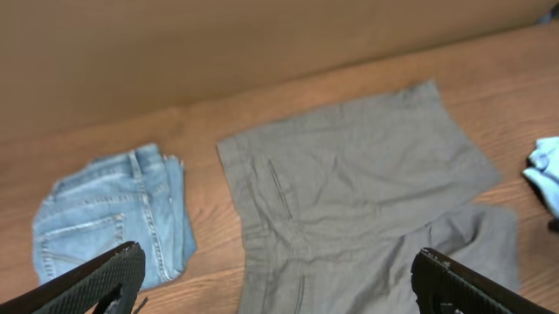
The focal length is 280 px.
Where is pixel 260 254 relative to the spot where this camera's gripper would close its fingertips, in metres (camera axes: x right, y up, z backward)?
(-0.036, -0.145, -0.429)

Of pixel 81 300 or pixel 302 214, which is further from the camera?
pixel 302 214

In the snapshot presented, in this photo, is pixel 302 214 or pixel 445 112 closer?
pixel 302 214

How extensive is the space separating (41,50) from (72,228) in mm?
289

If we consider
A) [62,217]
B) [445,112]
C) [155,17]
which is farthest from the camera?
[445,112]

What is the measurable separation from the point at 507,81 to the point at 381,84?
1.043 ft

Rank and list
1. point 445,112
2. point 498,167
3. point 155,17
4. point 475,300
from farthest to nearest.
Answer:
point 445,112, point 498,167, point 155,17, point 475,300

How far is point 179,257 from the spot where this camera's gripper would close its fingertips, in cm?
44.6

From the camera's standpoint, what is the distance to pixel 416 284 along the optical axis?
9.3 cm

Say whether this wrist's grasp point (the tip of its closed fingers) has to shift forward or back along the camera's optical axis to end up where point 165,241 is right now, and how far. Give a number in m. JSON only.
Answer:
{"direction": "forward", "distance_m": 0.400}

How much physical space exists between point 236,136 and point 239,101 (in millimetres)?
91

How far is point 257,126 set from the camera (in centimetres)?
63.2

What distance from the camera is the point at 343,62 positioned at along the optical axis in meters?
0.688

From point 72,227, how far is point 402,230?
0.595 metres

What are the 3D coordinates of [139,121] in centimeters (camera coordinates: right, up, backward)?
(-31.5, 8.1, -63.1)

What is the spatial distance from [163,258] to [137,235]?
0.063m

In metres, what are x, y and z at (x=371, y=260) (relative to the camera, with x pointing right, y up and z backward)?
(0.169, -0.191, -0.525)

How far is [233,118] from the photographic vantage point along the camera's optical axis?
640mm

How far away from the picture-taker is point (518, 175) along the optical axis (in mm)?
596

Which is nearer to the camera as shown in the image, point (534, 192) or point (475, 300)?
point (475, 300)

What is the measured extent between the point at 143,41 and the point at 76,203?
30.4 centimetres

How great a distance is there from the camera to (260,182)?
58.0cm

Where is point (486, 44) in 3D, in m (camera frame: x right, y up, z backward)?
(0.547, 0.302, -0.743)

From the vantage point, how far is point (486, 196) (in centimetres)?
57.7

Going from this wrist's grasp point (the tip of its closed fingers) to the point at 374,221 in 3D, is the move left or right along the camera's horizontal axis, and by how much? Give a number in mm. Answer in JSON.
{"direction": "right", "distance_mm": 184}

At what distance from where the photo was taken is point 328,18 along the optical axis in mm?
526

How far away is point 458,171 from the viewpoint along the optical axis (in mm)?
598
